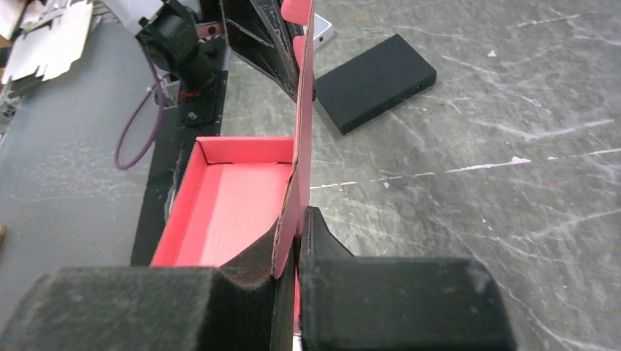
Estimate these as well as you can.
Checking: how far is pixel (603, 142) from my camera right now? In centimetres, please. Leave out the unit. 37.9
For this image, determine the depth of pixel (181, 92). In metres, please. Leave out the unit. 0.572
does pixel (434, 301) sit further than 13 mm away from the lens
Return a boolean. True
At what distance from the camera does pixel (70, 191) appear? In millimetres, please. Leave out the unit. 546
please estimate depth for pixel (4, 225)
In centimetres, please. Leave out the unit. 54.8
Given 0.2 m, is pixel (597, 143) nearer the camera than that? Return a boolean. False
